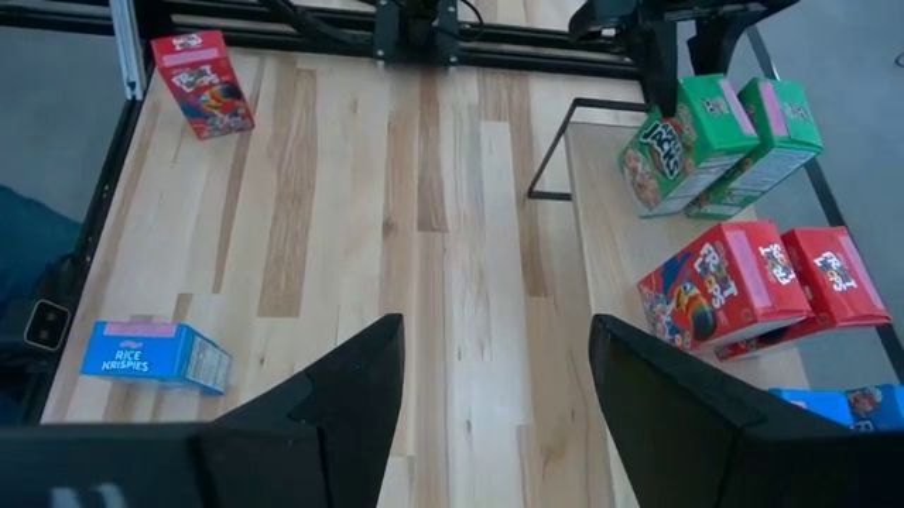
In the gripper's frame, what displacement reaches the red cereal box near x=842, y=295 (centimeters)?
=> Right 24.4 cm, down 7.2 cm, forward 17.5 cm.
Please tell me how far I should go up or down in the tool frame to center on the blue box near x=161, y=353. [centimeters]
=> Down 14.6 cm.
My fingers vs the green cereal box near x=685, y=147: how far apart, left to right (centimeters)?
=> Right 18.1 cm.
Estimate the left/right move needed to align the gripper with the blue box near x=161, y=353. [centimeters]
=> Left 24.9 cm.
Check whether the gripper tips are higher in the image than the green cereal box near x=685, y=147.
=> Nope.
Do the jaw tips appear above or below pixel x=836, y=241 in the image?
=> Below.
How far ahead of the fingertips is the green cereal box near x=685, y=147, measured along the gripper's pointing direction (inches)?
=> 11.5 in.
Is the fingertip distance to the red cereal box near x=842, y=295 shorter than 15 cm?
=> Nope.
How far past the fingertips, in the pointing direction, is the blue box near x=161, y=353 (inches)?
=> 8.6 in.
